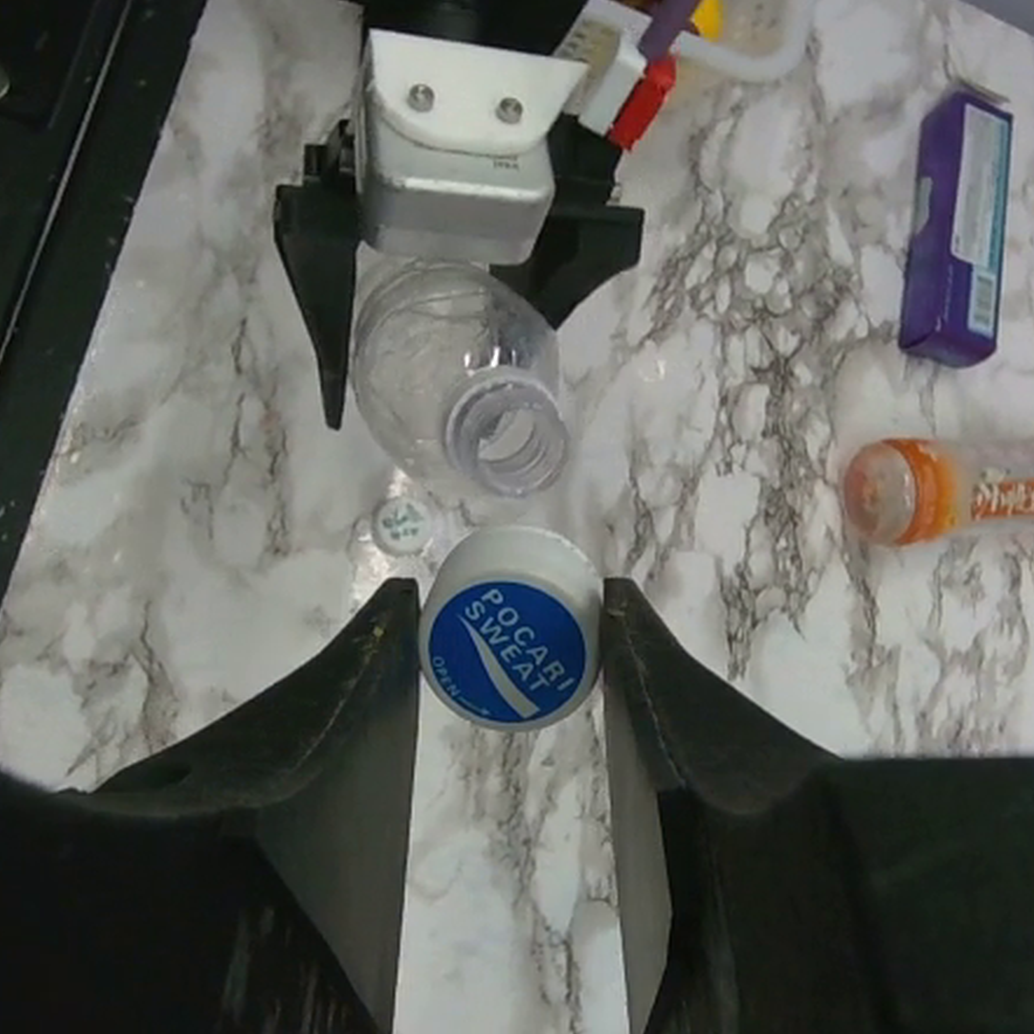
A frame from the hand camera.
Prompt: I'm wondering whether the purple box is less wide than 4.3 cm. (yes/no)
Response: No.

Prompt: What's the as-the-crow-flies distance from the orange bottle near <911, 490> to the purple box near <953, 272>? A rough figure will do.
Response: 17 cm or so.

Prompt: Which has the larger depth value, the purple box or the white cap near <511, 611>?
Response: Farther: the purple box

